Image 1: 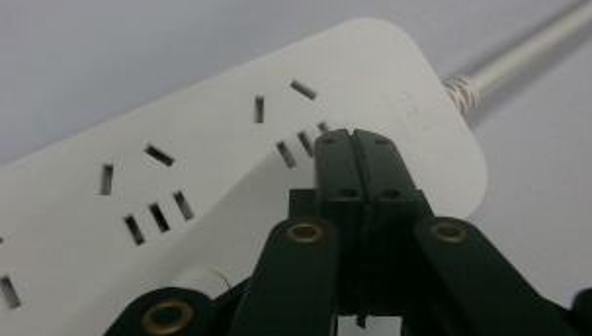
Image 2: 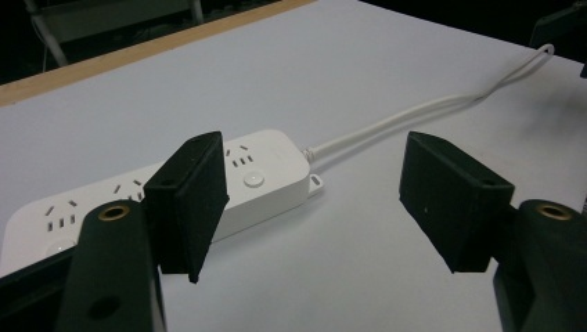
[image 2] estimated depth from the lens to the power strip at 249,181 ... 22 centimeters
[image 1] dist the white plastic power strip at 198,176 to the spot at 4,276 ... 5 centimeters
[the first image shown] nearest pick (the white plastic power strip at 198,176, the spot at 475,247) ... The spot at 475,247
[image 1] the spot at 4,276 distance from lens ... 10 centimeters
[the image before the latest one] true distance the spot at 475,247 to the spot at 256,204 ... 6 centimeters
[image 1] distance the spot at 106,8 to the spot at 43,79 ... 3 centimeters
